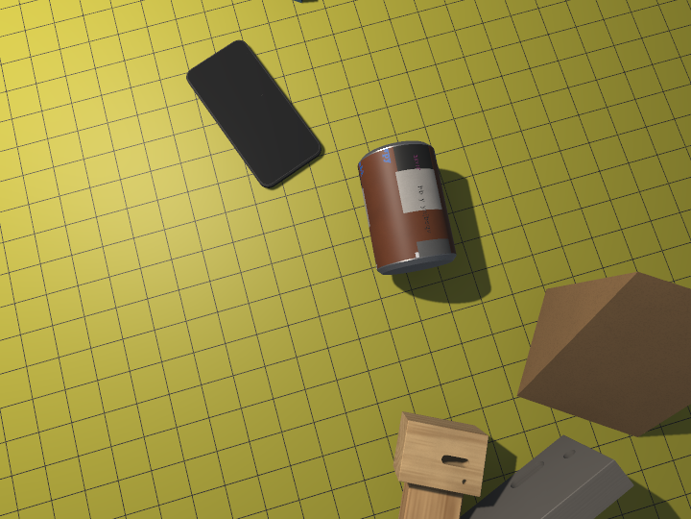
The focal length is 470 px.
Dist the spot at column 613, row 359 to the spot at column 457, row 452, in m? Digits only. 0.151
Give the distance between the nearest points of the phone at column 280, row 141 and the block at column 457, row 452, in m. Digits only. 0.256
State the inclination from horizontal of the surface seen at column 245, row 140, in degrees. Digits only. 0
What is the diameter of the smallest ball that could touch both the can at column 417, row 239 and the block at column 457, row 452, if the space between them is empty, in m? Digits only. 0.130
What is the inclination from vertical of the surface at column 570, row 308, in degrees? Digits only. 0
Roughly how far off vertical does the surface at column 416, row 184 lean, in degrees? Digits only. 78
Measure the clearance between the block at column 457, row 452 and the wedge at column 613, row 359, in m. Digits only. 0.050
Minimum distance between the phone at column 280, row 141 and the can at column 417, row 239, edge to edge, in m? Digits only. 0.050
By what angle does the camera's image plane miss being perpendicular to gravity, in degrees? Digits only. 8
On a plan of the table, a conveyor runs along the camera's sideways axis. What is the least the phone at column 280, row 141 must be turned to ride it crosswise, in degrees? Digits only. 36
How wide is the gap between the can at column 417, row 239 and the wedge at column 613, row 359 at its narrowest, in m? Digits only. 0.102
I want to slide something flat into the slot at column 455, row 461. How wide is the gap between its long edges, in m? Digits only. 0.008
